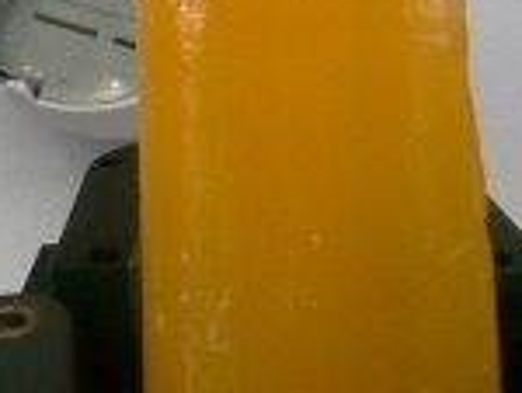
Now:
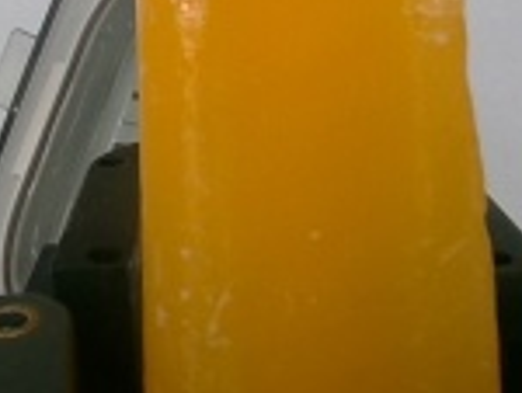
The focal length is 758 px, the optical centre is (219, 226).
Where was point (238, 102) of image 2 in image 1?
moved
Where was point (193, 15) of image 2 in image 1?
moved
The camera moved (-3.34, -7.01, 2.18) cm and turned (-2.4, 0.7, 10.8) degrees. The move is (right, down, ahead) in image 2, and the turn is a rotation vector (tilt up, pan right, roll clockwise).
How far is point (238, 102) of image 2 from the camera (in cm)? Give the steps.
In image 1: it moved, so can't triangulate
Depth by eye: about 7.5 cm
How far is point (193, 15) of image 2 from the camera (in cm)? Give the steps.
In image 1: it moved, so can't triangulate
Depth by eye: about 7.7 cm
